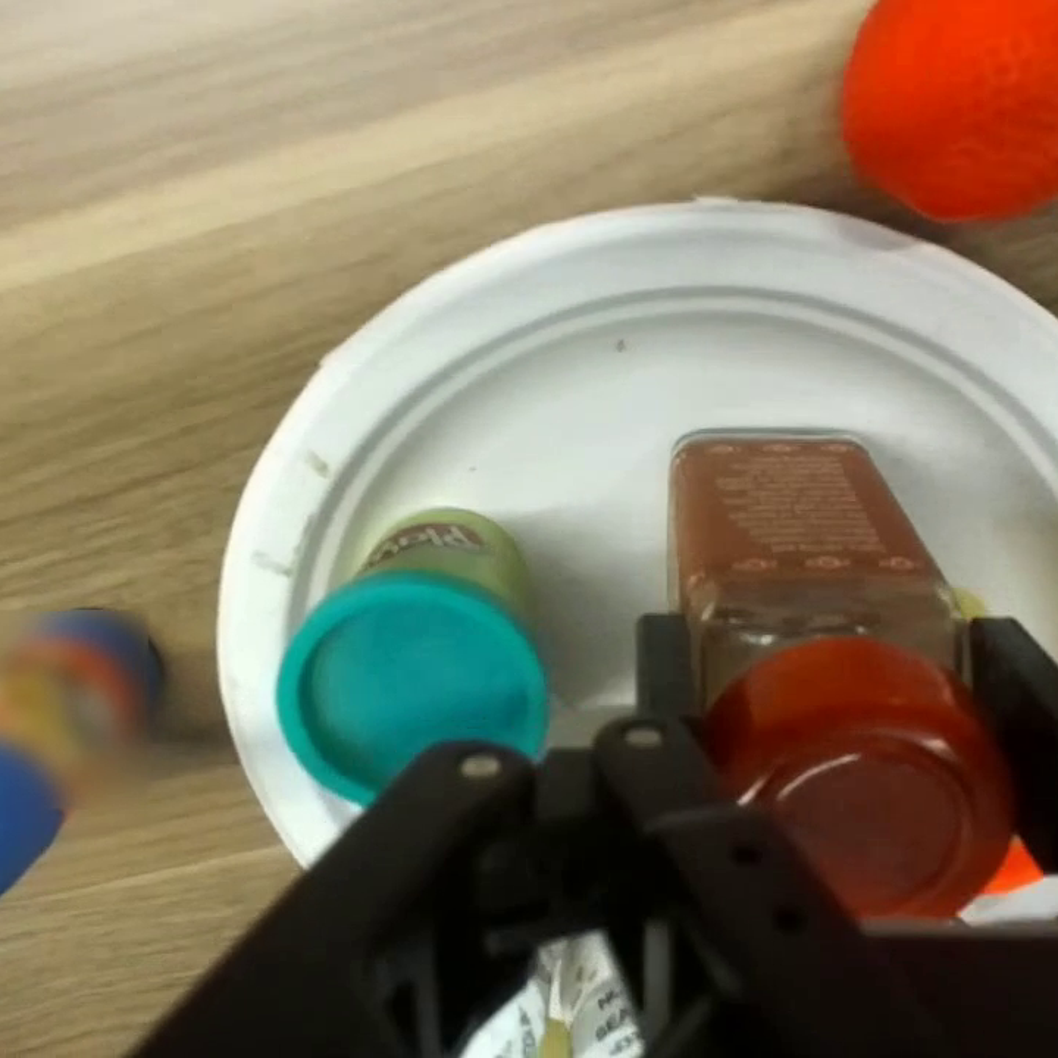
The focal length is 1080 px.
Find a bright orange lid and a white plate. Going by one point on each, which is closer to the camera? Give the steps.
Bright orange lid: at (850, 744), depth ≈ 13.2 cm
White plate: at (661, 321), depth ≈ 21.7 cm
Compare the depths: 13.2 < 21.7
Closer to the camera: bright orange lid
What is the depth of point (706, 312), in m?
0.213
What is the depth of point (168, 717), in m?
0.270
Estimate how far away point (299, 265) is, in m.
0.222
